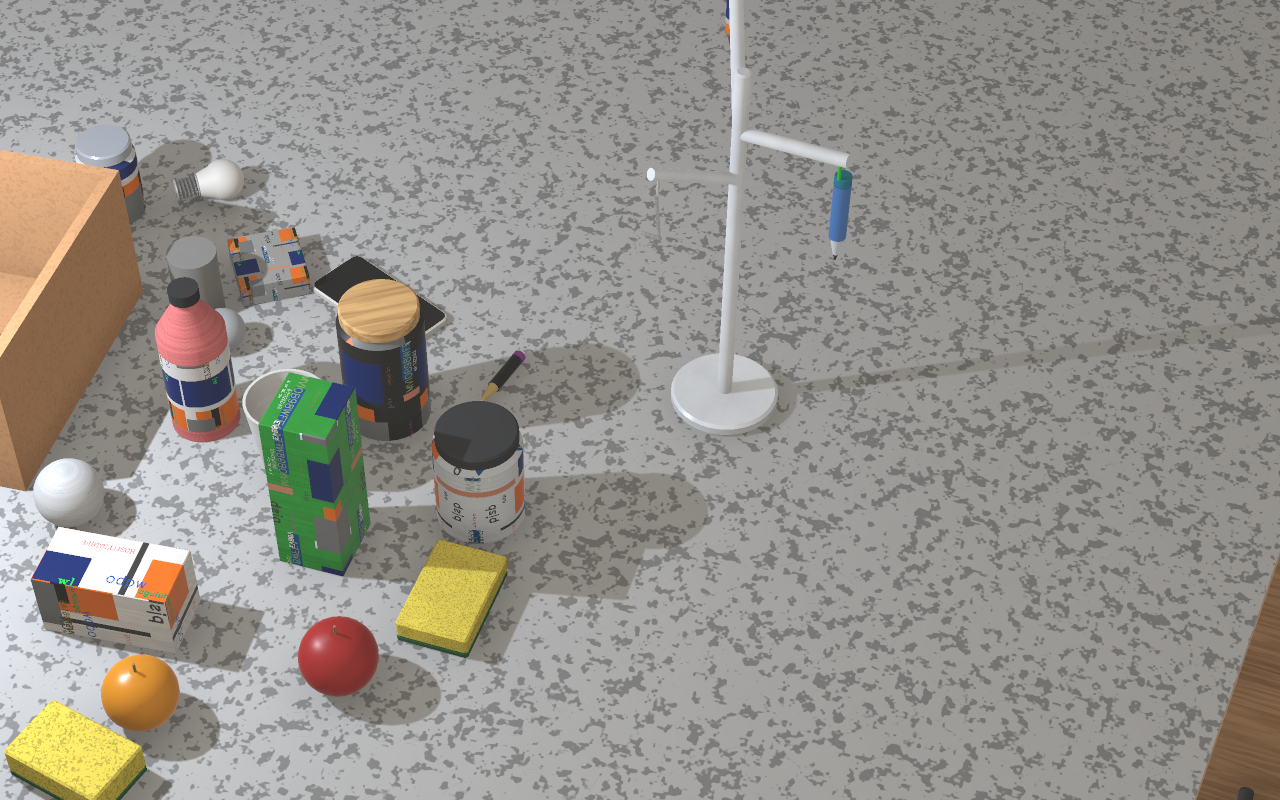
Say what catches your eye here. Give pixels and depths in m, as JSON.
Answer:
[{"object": "bulb", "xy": [212, 181], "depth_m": 2.459}, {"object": "jar", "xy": [478, 472], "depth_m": 2.064}]

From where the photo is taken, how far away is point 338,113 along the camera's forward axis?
2.603m

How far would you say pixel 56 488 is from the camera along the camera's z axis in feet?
6.892

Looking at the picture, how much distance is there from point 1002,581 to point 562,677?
1.433 feet

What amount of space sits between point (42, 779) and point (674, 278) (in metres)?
0.878

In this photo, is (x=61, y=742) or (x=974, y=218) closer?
(x=61, y=742)

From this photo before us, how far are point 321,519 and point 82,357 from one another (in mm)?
374

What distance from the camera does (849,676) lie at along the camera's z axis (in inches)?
80.04

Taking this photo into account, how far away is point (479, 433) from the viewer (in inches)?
81.78

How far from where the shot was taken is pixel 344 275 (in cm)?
239.3

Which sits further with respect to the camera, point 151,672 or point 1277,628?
point 151,672

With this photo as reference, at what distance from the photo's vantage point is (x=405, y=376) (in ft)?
7.120

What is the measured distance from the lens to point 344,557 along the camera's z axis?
82.57 inches

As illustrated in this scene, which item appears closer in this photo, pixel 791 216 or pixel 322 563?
pixel 322 563

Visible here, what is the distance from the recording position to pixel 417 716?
1.995 m

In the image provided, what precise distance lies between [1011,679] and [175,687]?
0.761 metres

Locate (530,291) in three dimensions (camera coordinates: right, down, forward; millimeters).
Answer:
(-119, -118, 2392)

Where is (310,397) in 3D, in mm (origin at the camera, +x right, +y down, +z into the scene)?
(-301, -2, 2007)
